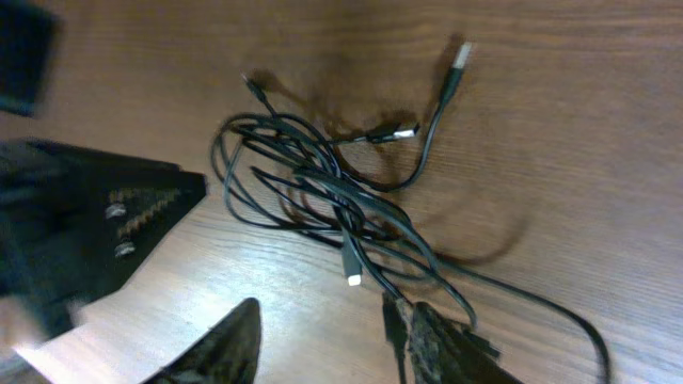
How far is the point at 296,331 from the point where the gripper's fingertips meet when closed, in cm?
22.8

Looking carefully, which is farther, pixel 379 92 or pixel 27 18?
pixel 379 92

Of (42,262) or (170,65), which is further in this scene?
(170,65)

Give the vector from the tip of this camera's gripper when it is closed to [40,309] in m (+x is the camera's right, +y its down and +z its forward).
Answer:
(-0.118, 0.012, 0.041)

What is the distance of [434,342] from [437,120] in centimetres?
16.2

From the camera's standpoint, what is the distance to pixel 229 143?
0.988 feet

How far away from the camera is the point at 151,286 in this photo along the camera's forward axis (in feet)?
1.325

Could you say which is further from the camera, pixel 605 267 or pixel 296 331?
pixel 296 331

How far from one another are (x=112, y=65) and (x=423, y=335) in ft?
1.389

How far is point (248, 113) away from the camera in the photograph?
0.284m

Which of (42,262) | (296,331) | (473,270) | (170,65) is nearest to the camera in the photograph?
(42,262)

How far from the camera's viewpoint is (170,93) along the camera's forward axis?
1.079 ft

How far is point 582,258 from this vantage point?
0.615ft

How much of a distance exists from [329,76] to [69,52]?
361 millimetres

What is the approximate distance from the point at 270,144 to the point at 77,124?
0.326 meters

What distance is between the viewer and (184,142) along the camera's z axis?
0.330m

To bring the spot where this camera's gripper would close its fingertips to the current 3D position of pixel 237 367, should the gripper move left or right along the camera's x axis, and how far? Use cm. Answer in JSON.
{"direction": "left", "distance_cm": 2.2}

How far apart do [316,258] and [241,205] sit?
0.279 feet

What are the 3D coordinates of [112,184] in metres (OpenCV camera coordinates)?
(-0.106, -0.003, 0.161)

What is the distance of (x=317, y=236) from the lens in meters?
0.272

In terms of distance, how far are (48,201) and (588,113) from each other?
249 mm

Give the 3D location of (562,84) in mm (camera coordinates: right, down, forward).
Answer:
(117, -55, 179)

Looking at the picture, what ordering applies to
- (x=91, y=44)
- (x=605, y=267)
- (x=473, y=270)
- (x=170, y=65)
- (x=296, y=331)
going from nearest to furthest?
(x=605, y=267)
(x=473, y=270)
(x=296, y=331)
(x=170, y=65)
(x=91, y=44)

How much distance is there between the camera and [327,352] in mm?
289

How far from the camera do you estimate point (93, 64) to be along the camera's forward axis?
38.4 centimetres

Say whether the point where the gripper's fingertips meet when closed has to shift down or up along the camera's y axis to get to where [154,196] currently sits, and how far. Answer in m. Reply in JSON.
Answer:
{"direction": "up", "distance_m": 0.032}

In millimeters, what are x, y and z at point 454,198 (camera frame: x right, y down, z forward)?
(72, 5, 216)
